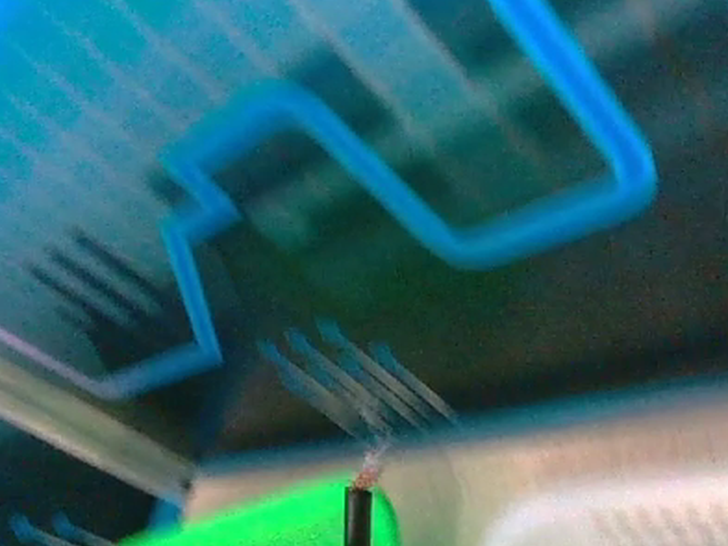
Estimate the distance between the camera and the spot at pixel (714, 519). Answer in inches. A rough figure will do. 11
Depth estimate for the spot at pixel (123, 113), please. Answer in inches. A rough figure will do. 16
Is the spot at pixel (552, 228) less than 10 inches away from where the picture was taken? Nope
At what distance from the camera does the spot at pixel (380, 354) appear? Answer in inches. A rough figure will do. 21
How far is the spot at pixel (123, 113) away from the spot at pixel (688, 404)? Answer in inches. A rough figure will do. 15
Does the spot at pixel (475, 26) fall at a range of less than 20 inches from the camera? Yep
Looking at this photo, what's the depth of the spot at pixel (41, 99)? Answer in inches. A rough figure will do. 16
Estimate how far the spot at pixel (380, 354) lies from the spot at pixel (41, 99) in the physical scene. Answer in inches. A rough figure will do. 11
